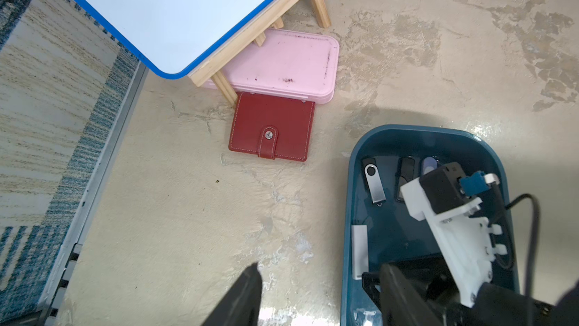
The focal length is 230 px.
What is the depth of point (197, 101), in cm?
33.2
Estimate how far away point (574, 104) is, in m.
0.335
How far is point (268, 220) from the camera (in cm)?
29.4
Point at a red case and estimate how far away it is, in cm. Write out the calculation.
Pixel: (272, 123)
Edge pixels: (233, 121), (310, 133)
Apparent size = sqrt((310 - 233)**2 + (133 - 121)**2) = 78 px
True size ~ 10.1 cm
Depth = focal length * true size / apparent size = 230 * 10.1 / 78 = 29.8 cm
